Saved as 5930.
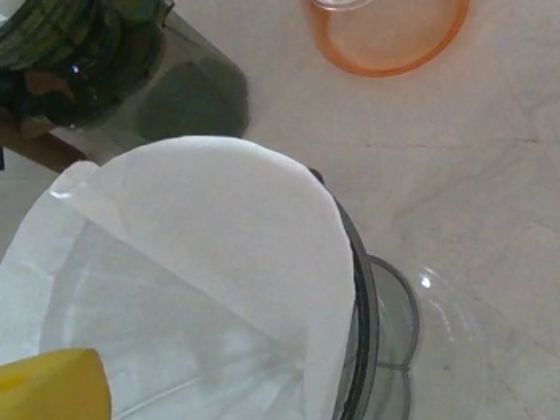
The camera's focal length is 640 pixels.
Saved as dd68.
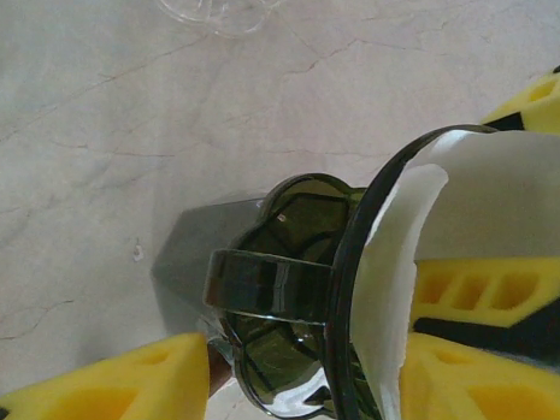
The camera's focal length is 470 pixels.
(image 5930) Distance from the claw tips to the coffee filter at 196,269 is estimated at 0.12 m.
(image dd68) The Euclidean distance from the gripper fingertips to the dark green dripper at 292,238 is 0.08 m.
